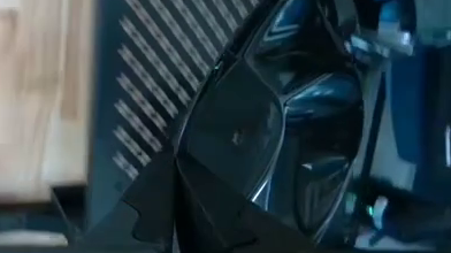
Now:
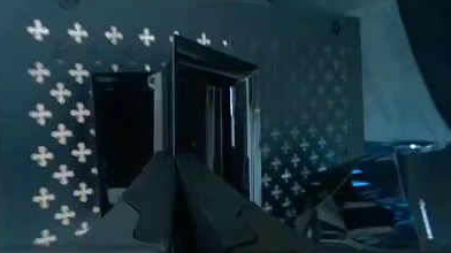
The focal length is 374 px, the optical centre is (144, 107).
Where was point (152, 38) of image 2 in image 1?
out of view
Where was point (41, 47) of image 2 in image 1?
out of view
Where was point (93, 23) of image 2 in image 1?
out of view
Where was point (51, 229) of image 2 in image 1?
out of view
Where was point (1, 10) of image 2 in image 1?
out of view
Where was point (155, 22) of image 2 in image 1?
out of view
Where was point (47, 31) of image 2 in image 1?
out of view
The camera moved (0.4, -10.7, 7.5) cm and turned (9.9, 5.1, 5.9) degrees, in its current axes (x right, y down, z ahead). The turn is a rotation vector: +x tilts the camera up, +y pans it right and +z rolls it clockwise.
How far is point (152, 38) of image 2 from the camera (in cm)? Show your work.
Match in image 1: out of view, so can't triangulate
Estimated depth ≈ 16.8 cm
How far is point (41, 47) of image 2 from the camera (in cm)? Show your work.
Match in image 1: out of view, so can't triangulate
Estimated depth ≈ 14.4 cm
